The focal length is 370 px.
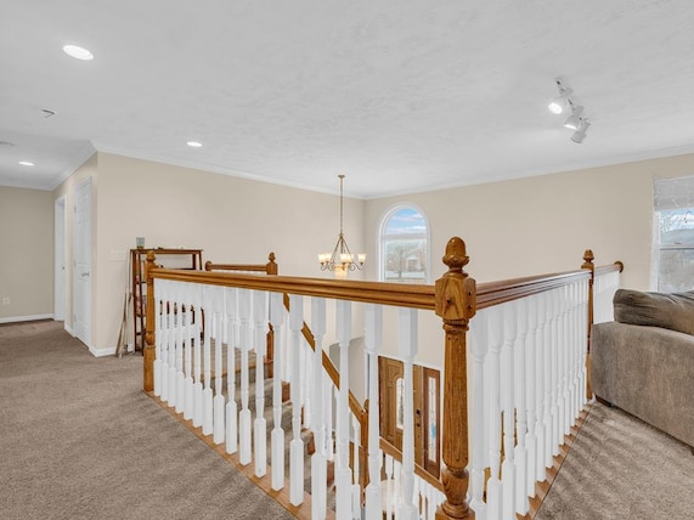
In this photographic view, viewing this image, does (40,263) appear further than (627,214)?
Yes

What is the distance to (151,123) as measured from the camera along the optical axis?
11.2 ft

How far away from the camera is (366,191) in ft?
21.7

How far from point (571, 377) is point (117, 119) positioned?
3988 millimetres

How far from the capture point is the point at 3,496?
1602mm

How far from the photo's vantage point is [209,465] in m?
1.77

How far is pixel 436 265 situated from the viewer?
609 centimetres

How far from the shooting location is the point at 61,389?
293 centimetres

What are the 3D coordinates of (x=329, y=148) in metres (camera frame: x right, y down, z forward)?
(-0.19, -1.24, 4.16)

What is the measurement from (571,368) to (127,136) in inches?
168

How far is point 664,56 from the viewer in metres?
2.25

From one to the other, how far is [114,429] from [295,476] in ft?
4.53

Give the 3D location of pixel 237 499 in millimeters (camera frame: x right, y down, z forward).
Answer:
(-447, 981, 1527)

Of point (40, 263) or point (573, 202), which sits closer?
point (573, 202)

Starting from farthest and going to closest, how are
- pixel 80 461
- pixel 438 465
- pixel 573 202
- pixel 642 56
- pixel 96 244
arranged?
pixel 438 465 → pixel 573 202 → pixel 96 244 → pixel 642 56 → pixel 80 461

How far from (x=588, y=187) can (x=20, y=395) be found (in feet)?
19.8

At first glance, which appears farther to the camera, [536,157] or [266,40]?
[536,157]

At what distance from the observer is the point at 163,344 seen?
97.8 inches

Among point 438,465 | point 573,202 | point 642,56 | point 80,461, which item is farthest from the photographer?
point 438,465

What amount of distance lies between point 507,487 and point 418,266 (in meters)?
5.37

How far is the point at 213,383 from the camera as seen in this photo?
3.07 metres

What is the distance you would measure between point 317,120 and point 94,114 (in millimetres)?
1915

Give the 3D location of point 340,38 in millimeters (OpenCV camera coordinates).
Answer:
(-34, -1251, 2100)
